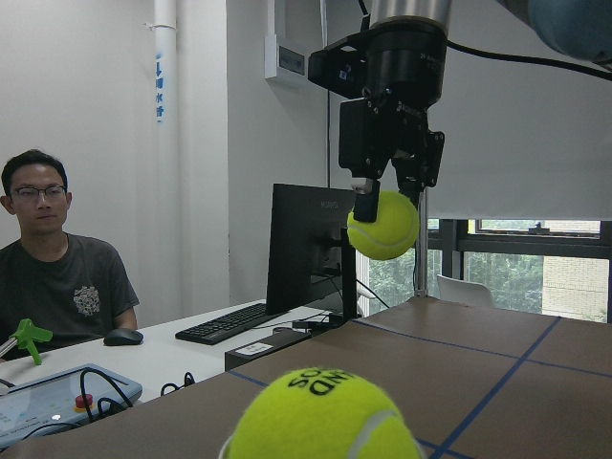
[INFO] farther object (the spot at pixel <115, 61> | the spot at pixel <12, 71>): The spot at pixel <115, 61>.
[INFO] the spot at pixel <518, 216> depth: 7.9ft.
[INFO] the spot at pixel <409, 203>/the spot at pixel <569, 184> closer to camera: The spot at pixel <409, 203>.
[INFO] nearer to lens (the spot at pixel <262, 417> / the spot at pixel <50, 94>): The spot at pixel <262, 417>.
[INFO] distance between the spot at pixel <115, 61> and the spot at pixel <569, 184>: 8.2ft.
